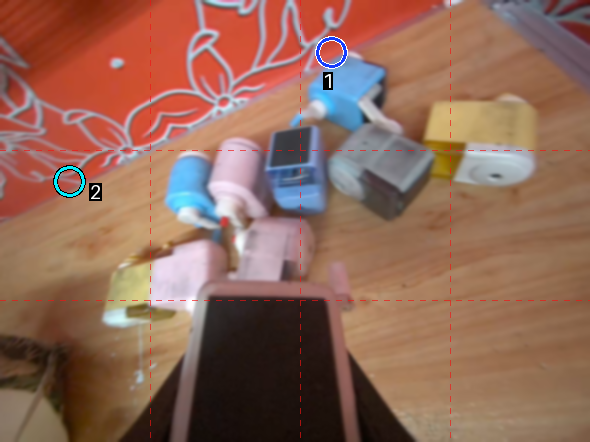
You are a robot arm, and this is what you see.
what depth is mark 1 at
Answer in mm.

459 mm

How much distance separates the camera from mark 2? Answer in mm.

492 mm

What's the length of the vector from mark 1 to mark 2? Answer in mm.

602 mm

